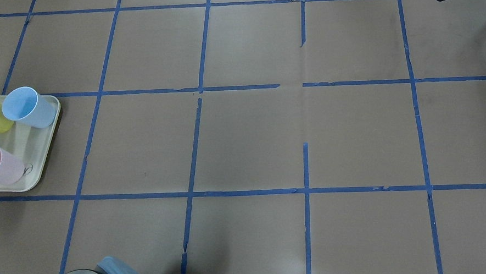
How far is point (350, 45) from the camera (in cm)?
91.7
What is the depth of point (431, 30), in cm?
92.6
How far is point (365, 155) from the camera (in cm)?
80.5
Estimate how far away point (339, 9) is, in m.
0.963
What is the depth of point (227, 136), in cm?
84.1
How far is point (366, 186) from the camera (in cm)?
78.4
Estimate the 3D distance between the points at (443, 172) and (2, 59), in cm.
107.8
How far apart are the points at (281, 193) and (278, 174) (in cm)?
4.0
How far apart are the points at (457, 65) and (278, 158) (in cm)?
45.9
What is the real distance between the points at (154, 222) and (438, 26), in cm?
77.1
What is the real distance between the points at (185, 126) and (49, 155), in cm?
30.2
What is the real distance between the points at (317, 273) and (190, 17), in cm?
66.7
